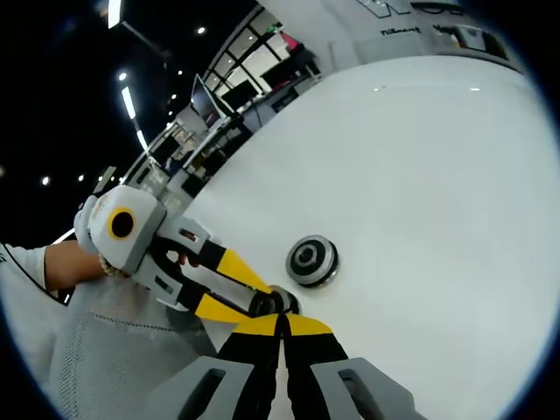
From the surface at (141, 132) to the surface at (321, 101) it is 16 feet.
From the surface at (296, 87) to the surface at (303, 240) it is 7 feet.
Comparing how far the surface at (321, 101) and the surface at (348, 177) are from the camera, the farther is the surface at (321, 101).
The surface at (209, 79) lies at a distance from the surface at (153, 136) of about 7 feet.
In camera coordinates, the surface at (141, 132) has a depth of 10 feet.
Relative to the camera, the surface at (296, 87) sits at a depth of 6 feet.
The estimated depth of the surface at (153, 136) from the camera is 13 feet.
The picture puts the surface at (209, 79) at a depth of 10 feet.
